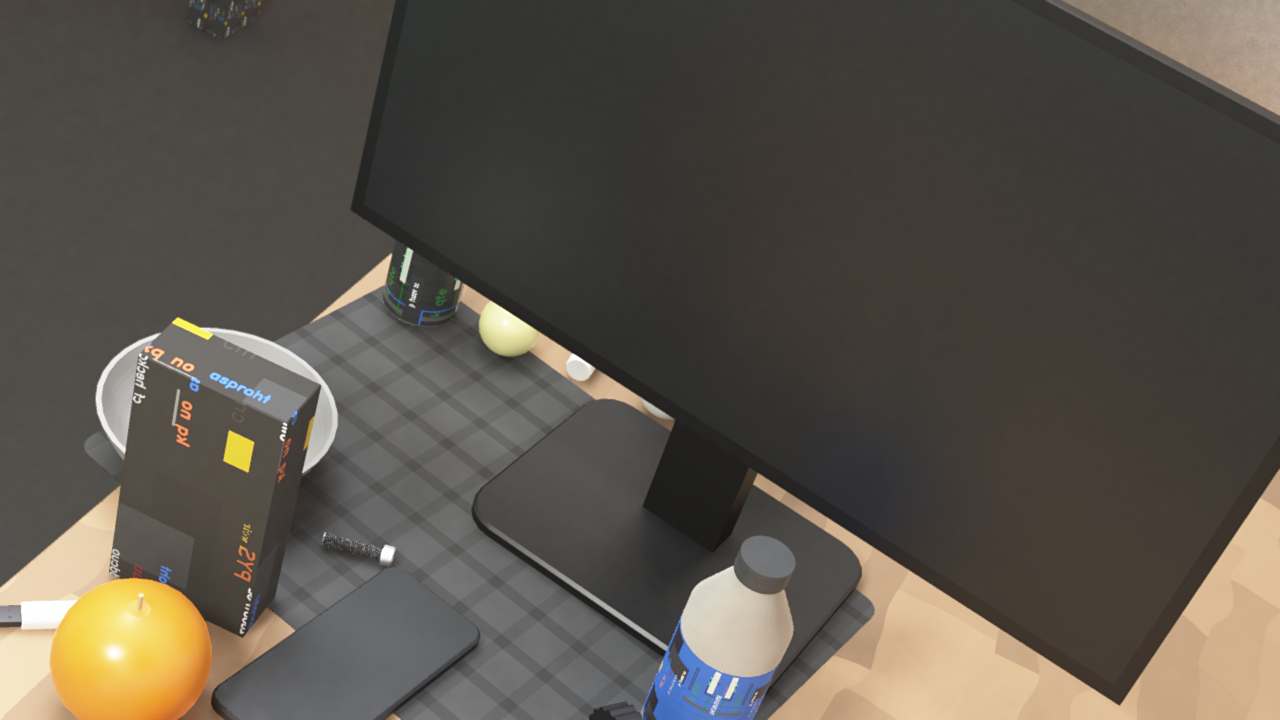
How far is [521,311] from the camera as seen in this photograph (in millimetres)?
1158

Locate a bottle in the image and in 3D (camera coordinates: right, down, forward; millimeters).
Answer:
(727,640), at (46, 148, 975)

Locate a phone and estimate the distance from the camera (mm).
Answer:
(353, 657), 1033 mm

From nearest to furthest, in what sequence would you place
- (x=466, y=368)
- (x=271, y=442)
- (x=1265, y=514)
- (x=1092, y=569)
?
(x=271, y=442) → (x=1092, y=569) → (x=466, y=368) → (x=1265, y=514)

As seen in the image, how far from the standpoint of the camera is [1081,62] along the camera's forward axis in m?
0.891

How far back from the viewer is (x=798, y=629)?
3.746 feet

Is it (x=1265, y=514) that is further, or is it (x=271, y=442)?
(x=1265, y=514)

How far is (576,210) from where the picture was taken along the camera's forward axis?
3.603 ft

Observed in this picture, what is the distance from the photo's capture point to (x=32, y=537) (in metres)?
2.270

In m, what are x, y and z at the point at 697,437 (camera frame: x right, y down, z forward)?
(0.035, 0.048, 1.138)

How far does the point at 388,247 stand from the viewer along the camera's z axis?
290.4 cm

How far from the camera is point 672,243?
1.071 meters

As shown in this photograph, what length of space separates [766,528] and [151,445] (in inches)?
16.36

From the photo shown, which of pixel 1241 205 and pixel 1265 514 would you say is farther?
pixel 1265 514

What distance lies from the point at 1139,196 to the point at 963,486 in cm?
20.9

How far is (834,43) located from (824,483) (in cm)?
26.9

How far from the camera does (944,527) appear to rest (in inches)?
41.51

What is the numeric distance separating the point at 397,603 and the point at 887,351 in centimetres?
31.7

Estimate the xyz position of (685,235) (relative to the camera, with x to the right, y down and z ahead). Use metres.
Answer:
(0.026, -0.072, 1.063)
